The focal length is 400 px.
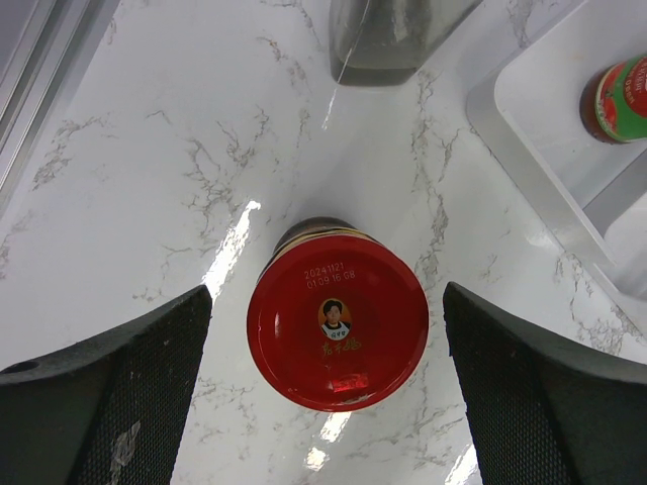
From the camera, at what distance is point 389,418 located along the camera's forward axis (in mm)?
291

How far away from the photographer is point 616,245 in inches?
11.17

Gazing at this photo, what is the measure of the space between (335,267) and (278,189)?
142 millimetres

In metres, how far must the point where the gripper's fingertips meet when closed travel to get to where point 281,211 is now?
0.130

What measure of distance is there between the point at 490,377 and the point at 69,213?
0.270 metres

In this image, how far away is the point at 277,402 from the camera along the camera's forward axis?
0.284 meters

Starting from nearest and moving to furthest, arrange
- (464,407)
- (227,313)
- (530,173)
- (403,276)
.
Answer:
(403,276) → (530,173) → (227,313) → (464,407)

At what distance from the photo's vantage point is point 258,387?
0.282 m

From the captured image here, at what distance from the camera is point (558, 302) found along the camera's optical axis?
29.0cm

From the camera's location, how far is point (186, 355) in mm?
125

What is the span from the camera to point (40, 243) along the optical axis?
260 millimetres

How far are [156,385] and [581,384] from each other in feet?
0.319

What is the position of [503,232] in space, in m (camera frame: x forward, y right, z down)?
(0.281, 0.125, -0.008)

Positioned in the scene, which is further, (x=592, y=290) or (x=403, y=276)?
(x=592, y=290)

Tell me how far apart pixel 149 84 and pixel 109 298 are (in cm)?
14.5

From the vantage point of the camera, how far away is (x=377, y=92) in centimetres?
26.4

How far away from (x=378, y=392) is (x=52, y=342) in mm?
242

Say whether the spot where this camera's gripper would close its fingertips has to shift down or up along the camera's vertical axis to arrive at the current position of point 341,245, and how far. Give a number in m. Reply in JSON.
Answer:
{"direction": "up", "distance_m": 0.018}

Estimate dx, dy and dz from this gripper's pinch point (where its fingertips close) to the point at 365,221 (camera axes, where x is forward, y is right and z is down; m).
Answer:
(0.124, 0.027, -0.034)

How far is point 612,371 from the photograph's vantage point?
0.068m

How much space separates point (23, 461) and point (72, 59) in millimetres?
267

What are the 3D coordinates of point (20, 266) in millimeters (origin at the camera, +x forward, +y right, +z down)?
(261, -205, 15)

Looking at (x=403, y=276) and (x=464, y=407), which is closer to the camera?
(x=403, y=276)

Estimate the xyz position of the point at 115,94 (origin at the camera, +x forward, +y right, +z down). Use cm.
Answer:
(25.2, -13.7, -9.6)

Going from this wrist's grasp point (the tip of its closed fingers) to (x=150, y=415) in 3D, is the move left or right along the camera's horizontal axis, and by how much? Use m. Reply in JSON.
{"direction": "left", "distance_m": 0.044}

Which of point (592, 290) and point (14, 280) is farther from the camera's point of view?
point (592, 290)

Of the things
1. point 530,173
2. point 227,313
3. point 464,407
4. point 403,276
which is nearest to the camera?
point 403,276
